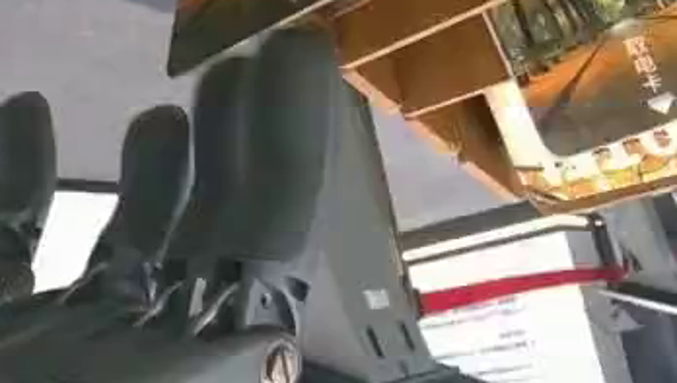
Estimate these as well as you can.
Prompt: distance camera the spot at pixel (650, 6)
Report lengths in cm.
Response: It's roughly 18.3cm from the lens.

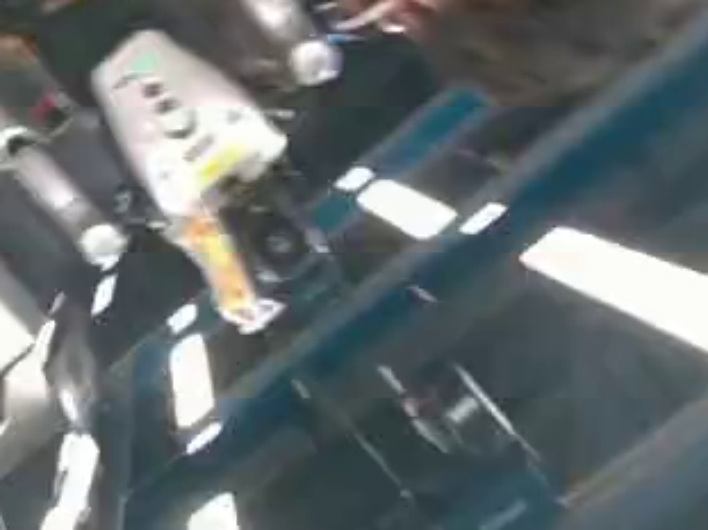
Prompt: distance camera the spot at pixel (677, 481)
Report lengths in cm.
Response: It's roughly 261.9cm from the lens.

